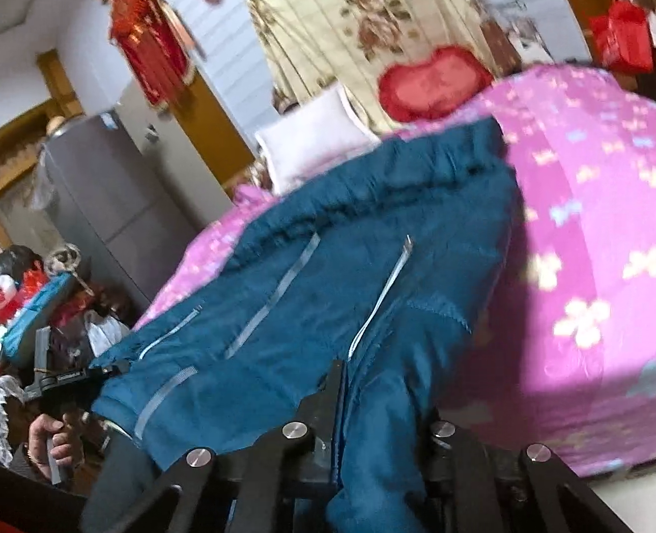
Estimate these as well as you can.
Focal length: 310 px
Not the pixel distance, the real one: how far is the jacket at [357, 259] from the grey fridge at [102, 193]? Give it in centimeters.
163.0
Tell me whether the jacket at [357, 259] is closer to the camera than the grey fridge at [102, 193]. Answer yes or no.
yes
Pixel [588, 249] — depth? Give it in centimeters.
18.4
How far does the camera sit from pixel [122, 152]? Give it in centimeters.
146.2
How far is pixel [328, 132] from me, looking through this camera? Give it in centimeters.
108.4
